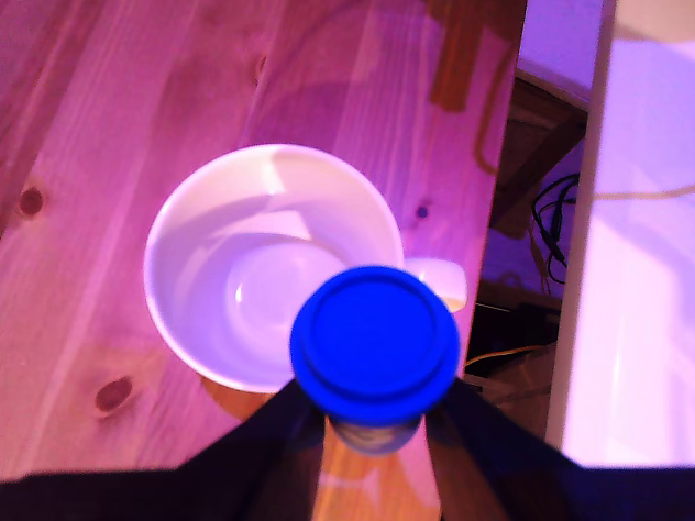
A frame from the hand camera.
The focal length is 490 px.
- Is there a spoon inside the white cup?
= No, there is no spoon in the cup.
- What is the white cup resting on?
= The white cup is resting on a wooden surface.
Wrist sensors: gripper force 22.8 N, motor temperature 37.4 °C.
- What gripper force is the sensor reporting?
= The reported gripper force is 22.8 N.
- Estimate how far from the lens the surface at [91, 201] is. Measure in inches. Digits only.
= 9.7
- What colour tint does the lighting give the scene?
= The lighting gives the scene a strong pink and purple tint.
- is the bright blue plastic capsule at [374, 343] further away than 1 in from cam
= Yep
